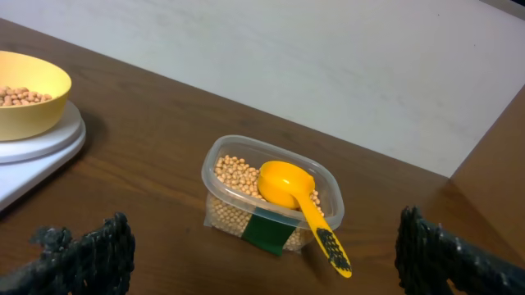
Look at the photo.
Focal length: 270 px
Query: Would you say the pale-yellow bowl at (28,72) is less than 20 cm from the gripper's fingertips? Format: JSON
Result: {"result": false}
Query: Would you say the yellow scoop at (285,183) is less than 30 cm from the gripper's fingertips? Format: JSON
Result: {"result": true}
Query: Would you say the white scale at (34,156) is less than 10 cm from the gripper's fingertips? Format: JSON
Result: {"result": false}
